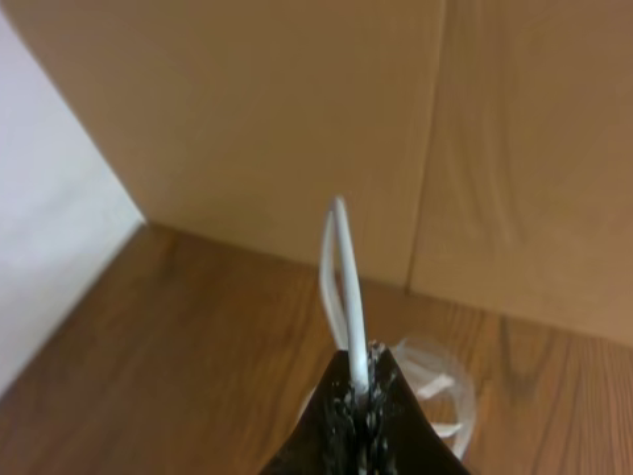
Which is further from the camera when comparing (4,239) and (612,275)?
(4,239)

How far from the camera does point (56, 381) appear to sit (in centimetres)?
51.8

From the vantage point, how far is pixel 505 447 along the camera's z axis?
430mm

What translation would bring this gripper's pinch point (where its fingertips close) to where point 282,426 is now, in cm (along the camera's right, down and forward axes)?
(-4.3, 16.9, 36.9)

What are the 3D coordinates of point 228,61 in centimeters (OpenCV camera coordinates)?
(-7.2, -14.7, 36.1)

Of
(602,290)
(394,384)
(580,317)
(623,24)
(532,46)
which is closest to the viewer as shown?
(394,384)

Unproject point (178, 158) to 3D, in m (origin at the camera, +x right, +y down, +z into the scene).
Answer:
(-0.156, -0.089, 0.499)

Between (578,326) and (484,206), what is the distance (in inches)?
9.14

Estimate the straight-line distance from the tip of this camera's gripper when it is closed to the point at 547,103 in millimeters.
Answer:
277

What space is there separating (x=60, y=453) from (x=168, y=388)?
118mm

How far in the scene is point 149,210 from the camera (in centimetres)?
62.6

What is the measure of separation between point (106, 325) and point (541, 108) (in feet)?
1.771

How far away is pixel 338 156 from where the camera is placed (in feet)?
1.323

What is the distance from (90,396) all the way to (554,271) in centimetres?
52.7

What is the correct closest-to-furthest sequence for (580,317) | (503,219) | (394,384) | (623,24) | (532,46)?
1. (394,384)
2. (623,24)
3. (532,46)
4. (503,219)
5. (580,317)

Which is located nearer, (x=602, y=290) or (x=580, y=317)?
(x=602, y=290)

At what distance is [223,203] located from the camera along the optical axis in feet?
1.783

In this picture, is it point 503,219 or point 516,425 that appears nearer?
point 503,219

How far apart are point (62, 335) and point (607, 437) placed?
63.9 centimetres

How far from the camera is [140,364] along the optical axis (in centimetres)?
52.2

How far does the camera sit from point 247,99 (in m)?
0.388

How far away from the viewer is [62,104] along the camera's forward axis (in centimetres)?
49.2

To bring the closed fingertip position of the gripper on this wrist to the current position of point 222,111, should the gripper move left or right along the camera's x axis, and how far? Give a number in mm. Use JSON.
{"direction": "left", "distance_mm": 96}

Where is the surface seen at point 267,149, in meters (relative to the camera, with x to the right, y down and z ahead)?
(-0.048, -0.087, 0.431)

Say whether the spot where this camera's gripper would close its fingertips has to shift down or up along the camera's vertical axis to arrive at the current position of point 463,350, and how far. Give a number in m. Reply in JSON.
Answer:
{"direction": "down", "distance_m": 0.100}

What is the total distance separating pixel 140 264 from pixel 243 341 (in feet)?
0.647

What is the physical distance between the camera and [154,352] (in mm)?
530
